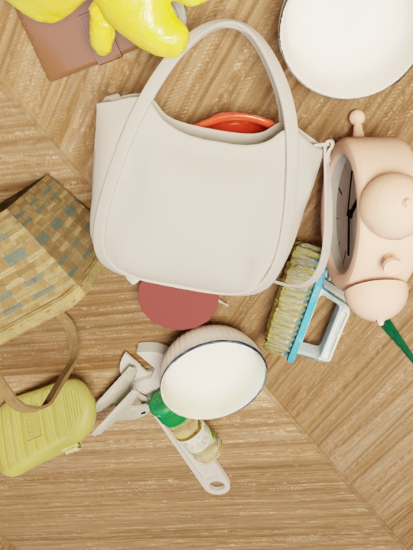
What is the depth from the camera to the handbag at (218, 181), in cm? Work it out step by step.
Edges: (220, 19), (220, 296)
Actual size across the view ≈ 23.4 cm
Size in pixels = 296 - 19 = 277 px
Focal length ≈ 700 px
Distance from the camera = focal length * actual size / size in pixels = 700 * 23.4 / 277 = 59.1 cm
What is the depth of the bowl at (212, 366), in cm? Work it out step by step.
Edges: (160, 372), (267, 372)
Actual size across the view ≈ 11.7 cm
Size in pixels = 267 - 160 = 107 px
Distance from the camera = focal length * actual size / size in pixels = 700 * 11.7 / 107 = 76.5 cm
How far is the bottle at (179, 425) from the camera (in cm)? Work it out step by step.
Edges: (152, 394), (218, 457)
Actual size across the view ≈ 10.8 cm
Size in pixels = sqrt((218 - 152)^2 + (457 - 394)^2) = 91 px
Distance from the camera = focal length * actual size / size in pixels = 700 * 10.8 / 91 = 83.1 cm
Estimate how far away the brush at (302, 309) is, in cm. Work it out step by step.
Edges: (320, 247), (283, 357)
Actual size across the view ≈ 11.9 cm
Size in pixels = sqrt((320 - 283)^2 + (357 - 247)^2) = 116 px
Distance from the camera = focal length * actual size / size in pixels = 700 * 11.9 / 116 = 71.8 cm
